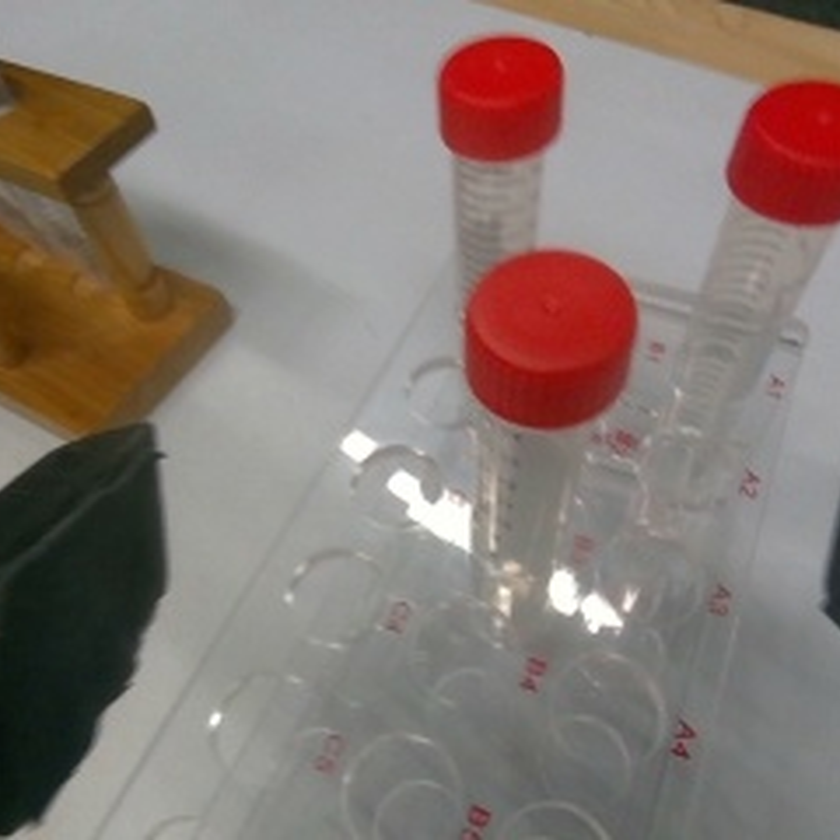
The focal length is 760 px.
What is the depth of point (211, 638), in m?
0.203
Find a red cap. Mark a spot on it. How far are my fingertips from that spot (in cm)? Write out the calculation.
Where the fingertips would meet: at (478, 463), depth ≈ 11.2 cm
Red cap: at (551, 306), depth ≈ 9.0 cm
Forward = object depth − fingertip depth = 9.0 − 11.2 = -2.2 cm
Right of the fingertips ≈ 0.7 cm
Down from the fingertips ≈ -2.0 cm
Straight-line distance = √(forward² + right² + down²) = √((-2.2)² + 0.7² + (-2.0)²) = 3.1 cm
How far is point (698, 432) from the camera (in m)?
0.146
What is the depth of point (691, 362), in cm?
15.0
